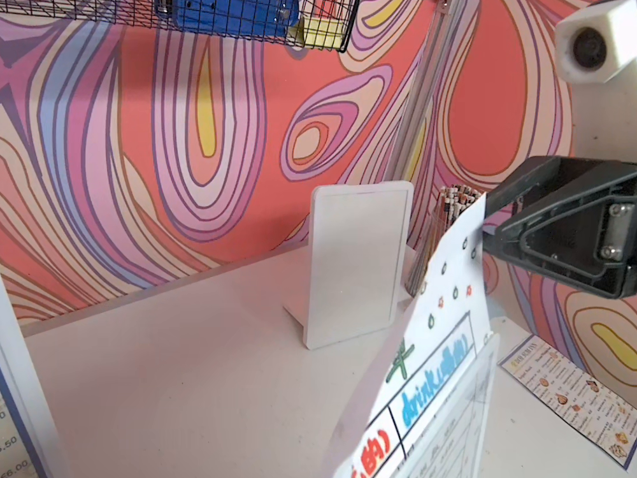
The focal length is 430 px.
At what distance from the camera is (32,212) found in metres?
0.519

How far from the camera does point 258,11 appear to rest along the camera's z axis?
0.406m

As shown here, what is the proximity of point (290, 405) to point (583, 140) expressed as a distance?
416 millimetres

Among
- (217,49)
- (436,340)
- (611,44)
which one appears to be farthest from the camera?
(217,49)

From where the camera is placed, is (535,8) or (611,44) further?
(535,8)

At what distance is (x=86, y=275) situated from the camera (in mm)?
600

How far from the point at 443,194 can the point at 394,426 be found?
0.587 metres

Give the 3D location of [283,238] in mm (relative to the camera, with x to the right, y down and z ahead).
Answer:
(-66, 1, 838)

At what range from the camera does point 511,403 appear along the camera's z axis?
1.996ft

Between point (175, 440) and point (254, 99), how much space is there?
0.455 metres

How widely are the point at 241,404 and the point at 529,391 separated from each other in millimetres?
438

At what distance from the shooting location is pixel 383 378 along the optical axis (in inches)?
5.66

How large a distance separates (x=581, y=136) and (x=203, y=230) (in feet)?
1.842

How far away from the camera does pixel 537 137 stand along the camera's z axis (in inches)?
29.34

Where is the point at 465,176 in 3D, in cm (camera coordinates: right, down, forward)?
(29.4, -11.3, 85.7)

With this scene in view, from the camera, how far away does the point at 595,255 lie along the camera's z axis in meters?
0.223

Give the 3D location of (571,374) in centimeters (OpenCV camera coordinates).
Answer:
(41.8, 21.1, 68.5)

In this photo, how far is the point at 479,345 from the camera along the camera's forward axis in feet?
0.705

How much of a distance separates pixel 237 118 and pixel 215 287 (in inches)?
9.59

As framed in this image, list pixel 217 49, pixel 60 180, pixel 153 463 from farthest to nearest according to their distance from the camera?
pixel 217 49 → pixel 60 180 → pixel 153 463

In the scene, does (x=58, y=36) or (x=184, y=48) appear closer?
(x=58, y=36)

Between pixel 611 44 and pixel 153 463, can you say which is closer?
pixel 611 44

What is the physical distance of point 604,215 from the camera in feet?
0.726
